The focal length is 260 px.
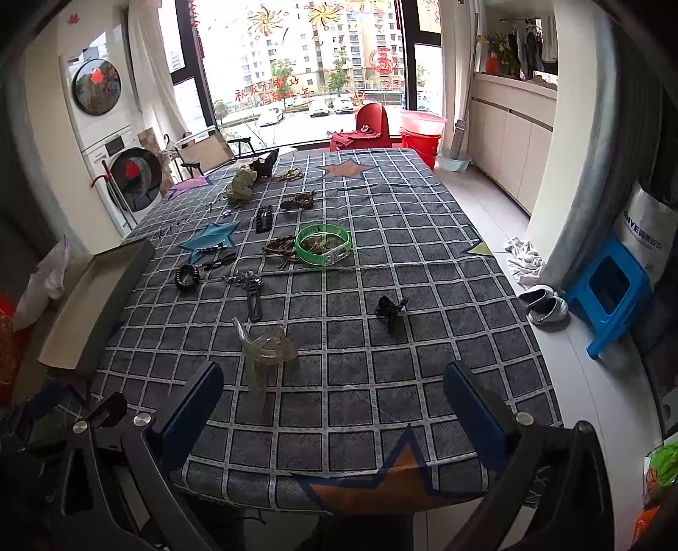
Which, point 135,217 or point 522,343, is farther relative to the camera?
point 135,217

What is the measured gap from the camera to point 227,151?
167.1cm

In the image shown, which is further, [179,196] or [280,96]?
[280,96]

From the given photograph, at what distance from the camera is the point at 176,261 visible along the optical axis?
39.2 centimetres

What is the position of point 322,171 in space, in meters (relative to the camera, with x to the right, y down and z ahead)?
(-0.021, -0.280, 0.572)

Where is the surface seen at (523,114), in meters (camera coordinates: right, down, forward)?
(1.146, -1.048, 0.963)

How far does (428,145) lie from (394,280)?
1836 millimetres

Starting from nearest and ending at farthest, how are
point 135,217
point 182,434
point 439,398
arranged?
point 182,434 < point 439,398 < point 135,217

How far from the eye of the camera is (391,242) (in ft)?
1.16

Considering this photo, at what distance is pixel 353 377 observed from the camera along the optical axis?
0.746ft

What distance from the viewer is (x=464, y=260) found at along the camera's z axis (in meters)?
0.31

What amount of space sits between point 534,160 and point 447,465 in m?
1.65

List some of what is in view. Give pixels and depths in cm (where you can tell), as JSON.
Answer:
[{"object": "dark metal clasp", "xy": [253, 297], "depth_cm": 31.0}, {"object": "green transparent bangle", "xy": [324, 244]}]

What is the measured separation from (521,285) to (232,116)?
248.3 cm

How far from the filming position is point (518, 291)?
3.136ft

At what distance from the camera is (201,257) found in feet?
1.27

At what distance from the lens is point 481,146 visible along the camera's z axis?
1553mm

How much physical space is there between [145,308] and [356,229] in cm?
34.6
